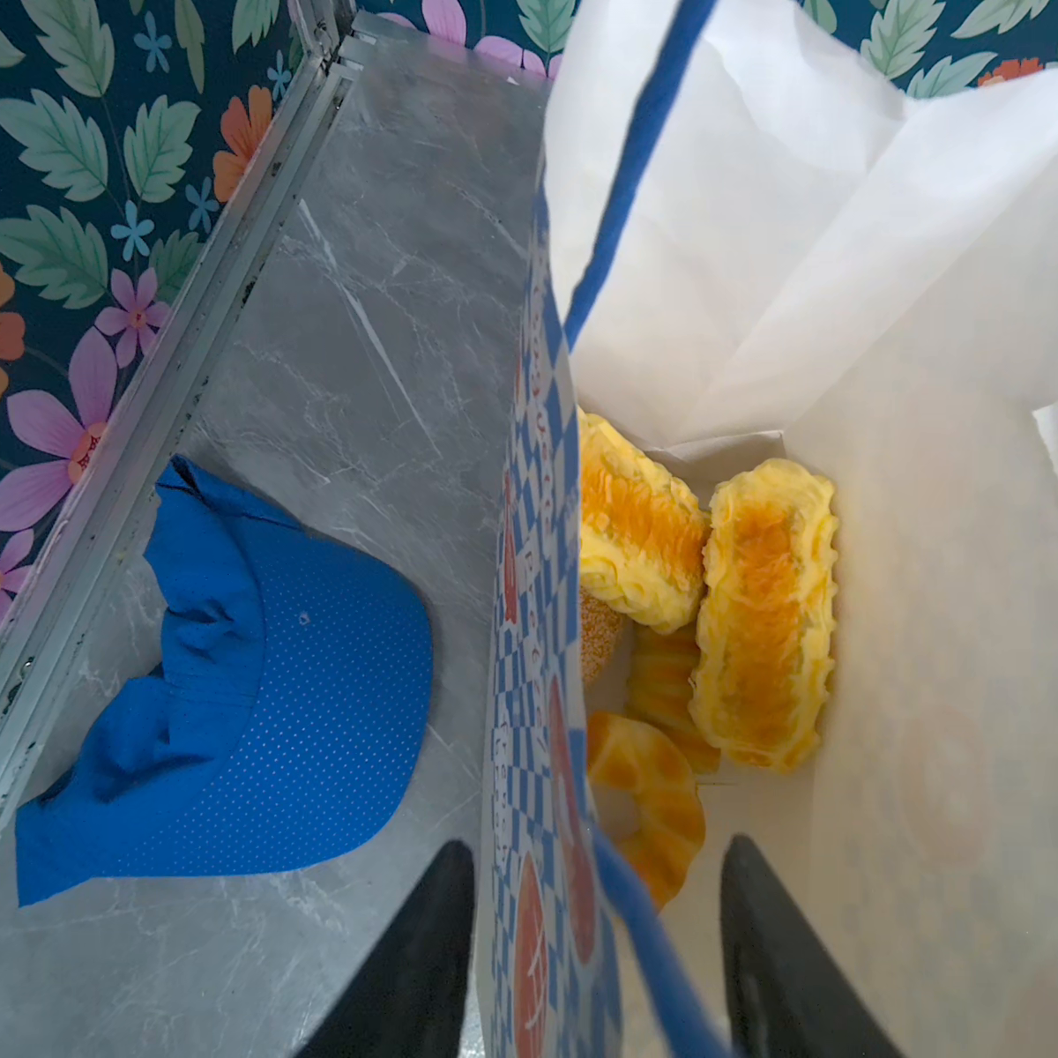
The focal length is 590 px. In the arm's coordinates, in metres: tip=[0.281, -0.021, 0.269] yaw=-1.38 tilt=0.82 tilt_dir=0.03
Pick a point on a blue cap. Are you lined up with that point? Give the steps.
Blue cap: pixel (247, 678)
Where the gripper would land if lowered vertically: (521, 794)
Gap right in the picture ≈ -0.139 m
Gap up in the picture ≈ 0.053 m
Picture right, in the arm's axes = (cos(yaw), sin(yaw)) = (cos(-1.38), sin(-1.38)) = (0.190, -0.982)
Picture up, in the arm's axes = (-sin(yaw), cos(yaw)) = (0.982, 0.190)
Move = gap right × picture right + gap up × picture up = -0.139 × (0.190, -0.982) + 0.053 × (0.982, 0.190) = (0.026, 0.147) m
Goal = tip + move = (0.281, -0.021) + (0.026, 0.147) = (0.307, 0.126) m
Length of the move = √(0.026² + 0.147²) = 0.149 m
Lined up (within 0.02 m)? 0.149 ≥ 0.02, so no
